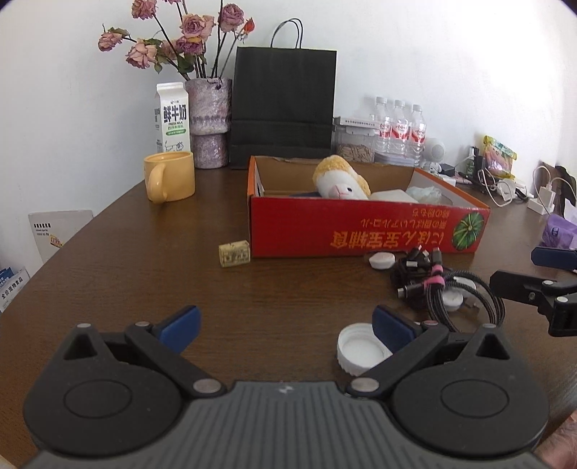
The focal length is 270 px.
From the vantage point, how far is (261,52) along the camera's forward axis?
1.803 ft

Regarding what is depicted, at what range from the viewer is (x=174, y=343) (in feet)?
0.330

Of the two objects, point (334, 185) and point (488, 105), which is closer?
point (334, 185)

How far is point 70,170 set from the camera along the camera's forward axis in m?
0.721

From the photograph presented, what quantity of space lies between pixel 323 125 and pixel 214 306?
55.5cm

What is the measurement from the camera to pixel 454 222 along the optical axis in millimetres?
296

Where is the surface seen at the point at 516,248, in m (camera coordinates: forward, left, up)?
(0.354, -0.415, -0.014)

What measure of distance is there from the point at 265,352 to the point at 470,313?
205 mm

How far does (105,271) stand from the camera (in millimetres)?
254

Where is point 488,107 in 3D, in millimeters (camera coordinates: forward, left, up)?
(697, -751, 496)

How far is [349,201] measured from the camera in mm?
268

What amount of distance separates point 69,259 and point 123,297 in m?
0.136

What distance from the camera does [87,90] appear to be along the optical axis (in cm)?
60.3

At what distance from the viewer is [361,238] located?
0.294 metres

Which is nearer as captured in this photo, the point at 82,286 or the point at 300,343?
the point at 300,343

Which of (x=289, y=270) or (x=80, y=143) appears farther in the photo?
(x=80, y=143)

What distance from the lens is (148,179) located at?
1.374 ft

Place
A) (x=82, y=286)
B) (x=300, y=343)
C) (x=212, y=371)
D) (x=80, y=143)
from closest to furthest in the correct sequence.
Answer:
(x=212, y=371) < (x=300, y=343) < (x=82, y=286) < (x=80, y=143)

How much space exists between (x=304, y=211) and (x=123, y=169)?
75.7 centimetres

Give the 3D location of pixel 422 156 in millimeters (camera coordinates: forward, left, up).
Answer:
(756, -435, 269)

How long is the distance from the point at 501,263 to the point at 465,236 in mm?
88

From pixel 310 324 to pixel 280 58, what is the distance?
0.625m

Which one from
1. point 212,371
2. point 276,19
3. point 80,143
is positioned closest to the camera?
point 212,371
